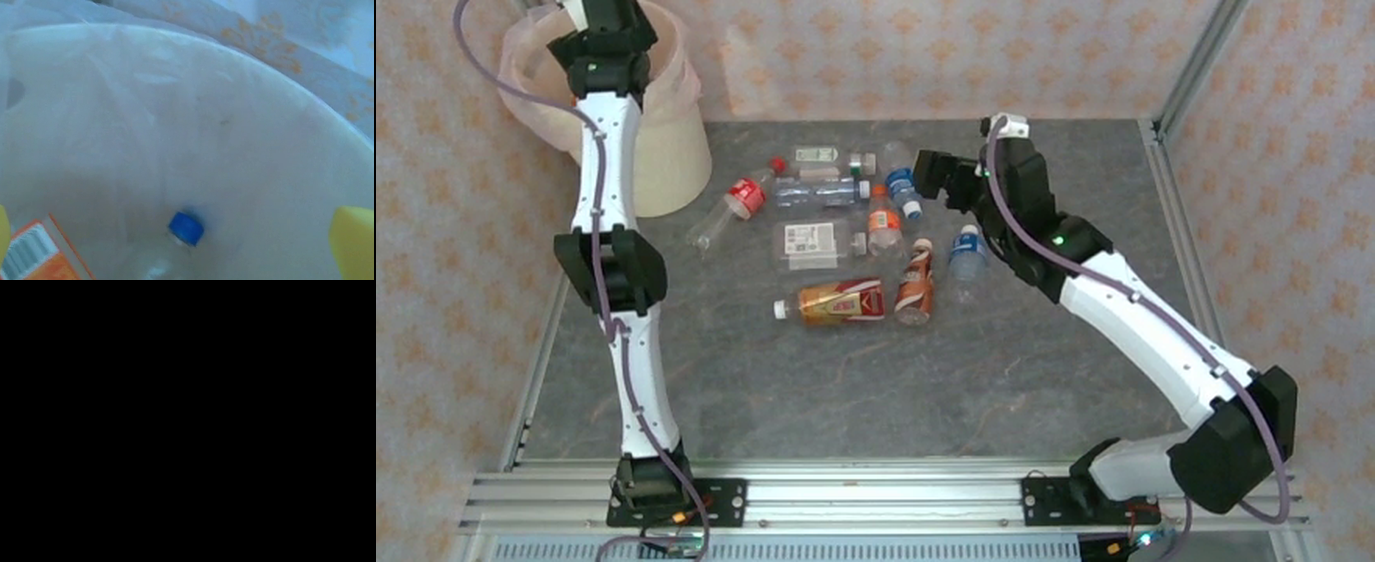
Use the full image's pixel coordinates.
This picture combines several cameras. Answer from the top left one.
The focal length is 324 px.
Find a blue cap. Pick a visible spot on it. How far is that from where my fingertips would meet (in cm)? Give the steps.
Where the fingertips would meet: pixel (168, 220), depth ≈ 9.4 cm
Blue cap: pixel (184, 236), depth ≈ 27.3 cm
Forward = object depth − fingertip depth = 27.3 − 9.4 = 17.9 cm
Right of the fingertips ≈ 1.6 cm
Down from the fingertips ≈ 8.0 cm
Straight-line distance = √(forward² + right² + down²) = √(17.9² + 1.6² + 8.0²) = 19.7 cm
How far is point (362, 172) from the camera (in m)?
0.149
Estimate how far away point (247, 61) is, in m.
0.179
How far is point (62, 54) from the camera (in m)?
0.189
